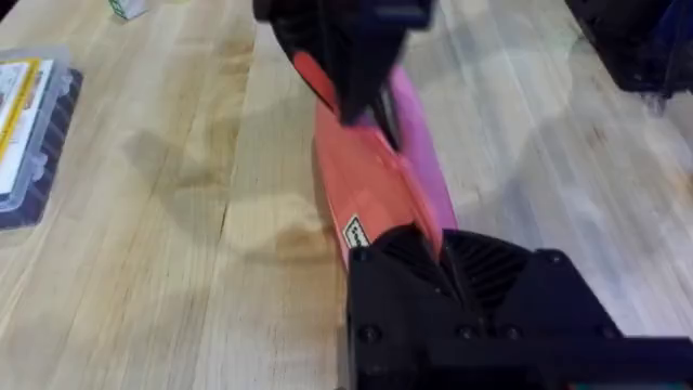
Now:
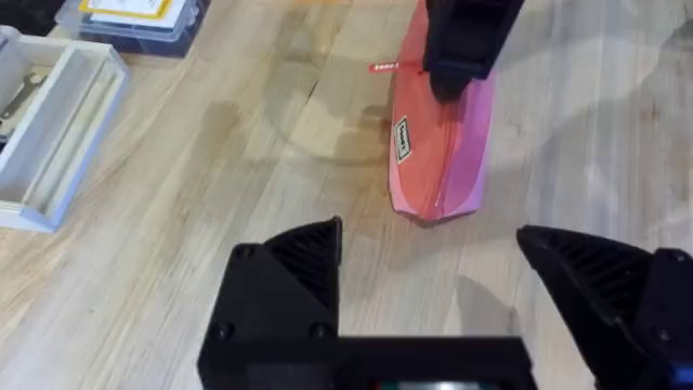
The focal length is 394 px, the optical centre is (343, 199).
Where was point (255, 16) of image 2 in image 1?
[126, 143]
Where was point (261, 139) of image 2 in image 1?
[172, 304]
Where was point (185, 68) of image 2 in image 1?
[43, 236]
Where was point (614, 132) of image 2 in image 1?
[572, 165]
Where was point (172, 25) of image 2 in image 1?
[9, 189]
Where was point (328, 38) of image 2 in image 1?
[226, 146]
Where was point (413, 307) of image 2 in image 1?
out of view
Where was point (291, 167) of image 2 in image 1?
[224, 331]
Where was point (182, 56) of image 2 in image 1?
[36, 221]
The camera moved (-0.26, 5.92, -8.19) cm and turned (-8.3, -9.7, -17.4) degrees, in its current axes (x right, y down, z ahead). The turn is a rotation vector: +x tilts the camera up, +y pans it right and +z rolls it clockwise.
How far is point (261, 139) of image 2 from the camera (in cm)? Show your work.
Match in image 1: (172, 304)
Lens distortion: small
With the camera's turn undone = (172, 304) rotated by (8.3, 9.7, 17.4) degrees = (235, 200)
Disparity in y = 200 - 139 = 61 px
Pixels from centre = 200 - 199 = 1 px
Depth = (focal length * move down - pixels from centre * move ahead) / disparity = (394 * 5.92 - 1 * (-8.19)) / 61 = (2332.48 - (-8.19)) / 61 = 2340.67 / 61 = 38.4 cm
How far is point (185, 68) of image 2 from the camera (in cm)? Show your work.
Match in image 1: (43, 236)
Lens distortion: small
With the camera's turn undone = (43, 236) rotated by (8.3, 9.7, 17.4) degrees = (144, 105)
Disparity in x = 144 - 185 = -41 px
Pixels from centre = 144 - 343 = -199 px
Depth = (focal length * move right - pixels from centre * move ahead) / disparity = (394 * (-0.26) - (-199) * (-8.19)) / (-41) = (-102.44 - 1629.81) / (-41) = -1732.25 / (-41) = 42.2 cm
